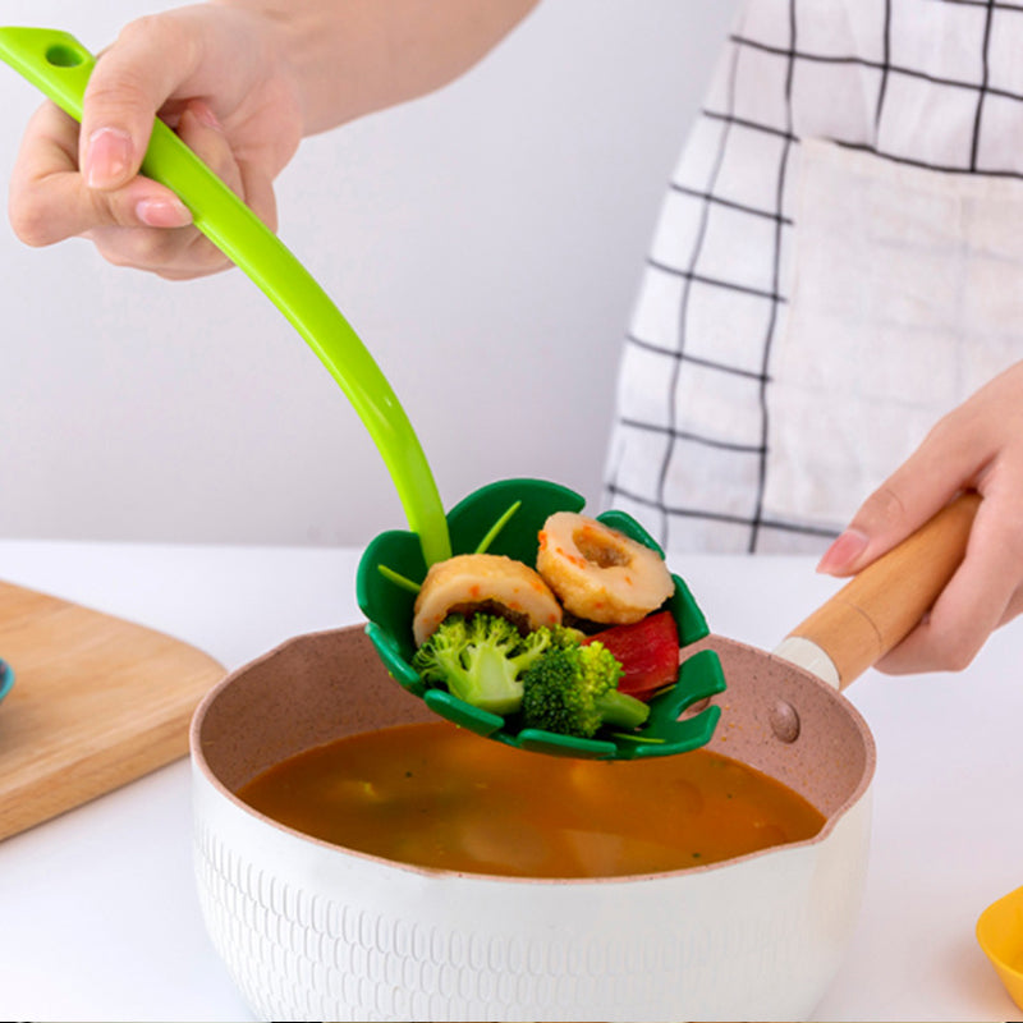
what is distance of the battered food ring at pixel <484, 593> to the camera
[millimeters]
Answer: approx. 613 mm
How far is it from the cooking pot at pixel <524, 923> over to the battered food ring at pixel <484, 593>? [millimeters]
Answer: approx. 118 mm
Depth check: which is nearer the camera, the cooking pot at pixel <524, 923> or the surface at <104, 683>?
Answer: the cooking pot at pixel <524, 923>
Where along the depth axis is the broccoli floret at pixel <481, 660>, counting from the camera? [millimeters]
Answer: approx. 601 mm
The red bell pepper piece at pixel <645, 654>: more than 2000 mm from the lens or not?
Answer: no
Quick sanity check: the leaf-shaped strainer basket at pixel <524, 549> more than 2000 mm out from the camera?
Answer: no
